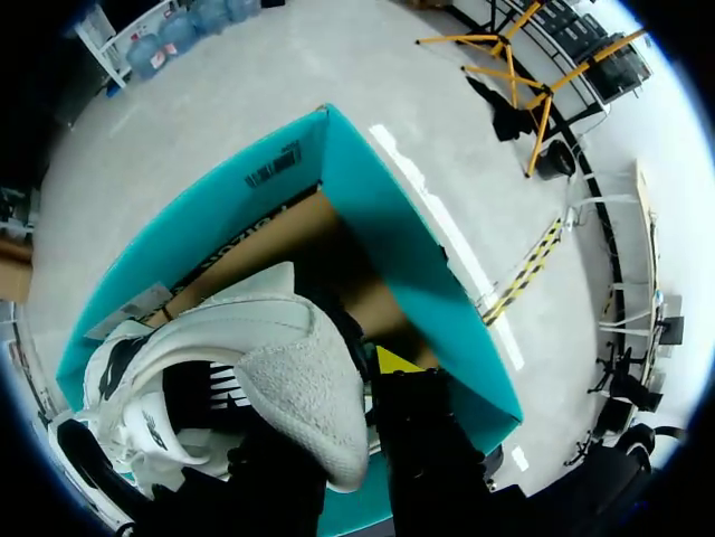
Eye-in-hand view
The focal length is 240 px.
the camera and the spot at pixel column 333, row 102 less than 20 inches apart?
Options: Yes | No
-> No
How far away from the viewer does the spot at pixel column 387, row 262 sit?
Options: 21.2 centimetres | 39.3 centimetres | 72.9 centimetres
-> 21.2 centimetres
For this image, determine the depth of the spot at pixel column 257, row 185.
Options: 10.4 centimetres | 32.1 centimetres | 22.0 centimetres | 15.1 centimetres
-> 15.1 centimetres
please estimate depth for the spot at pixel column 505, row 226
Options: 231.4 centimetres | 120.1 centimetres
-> 120.1 centimetres
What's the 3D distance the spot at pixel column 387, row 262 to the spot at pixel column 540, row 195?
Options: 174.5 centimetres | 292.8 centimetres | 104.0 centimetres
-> 174.5 centimetres
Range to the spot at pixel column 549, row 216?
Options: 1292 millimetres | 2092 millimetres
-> 1292 millimetres
